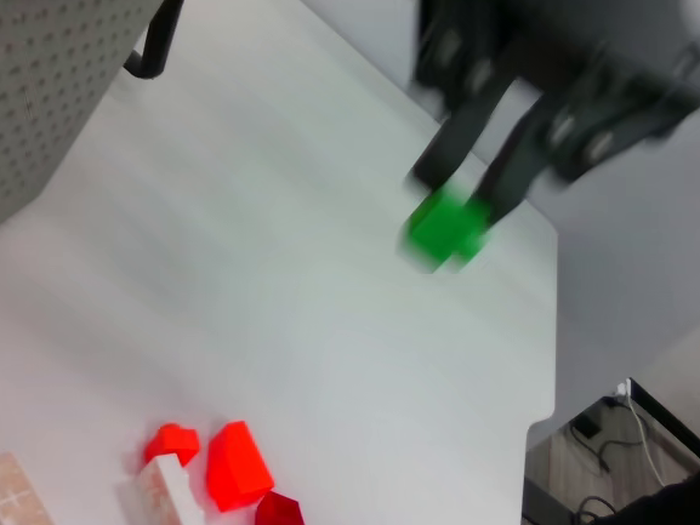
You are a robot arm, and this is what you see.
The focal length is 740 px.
In the actual world, the point at (x=275, y=386) is how far from the point at (x=613, y=523)? A rough figure will do. Don't use digits.

one thousand three hundred thirty-two millimetres

In the actual world, the point at (x=683, y=241) is how far from the point at (x=405, y=11)? A rough figure will do. Don't use digits.

four hundred fifteen millimetres

In the actual world, the point at (x=397, y=125) is how far from the point at (x=242, y=172)? A rough figure will do. Don't use digits.

three hundred twenty millimetres

Between the point at (x=249, y=144) and the point at (x=683, y=241), which is further from where the shot was taken?

the point at (x=683, y=241)

what is distance of the point at (x=242, y=172) to the camera
A rough figure will do. Don't use digits.

four hundred ninety-eight millimetres

Tell me the distance from the viewpoint to the point at (x=275, y=386). A rough figure will do. Don't use digits.

three hundred sixty-eight millimetres

Give me the depth of the point at (x=397, y=125). A rough figure will do. Don't use digits.

seven hundred eighty-one millimetres

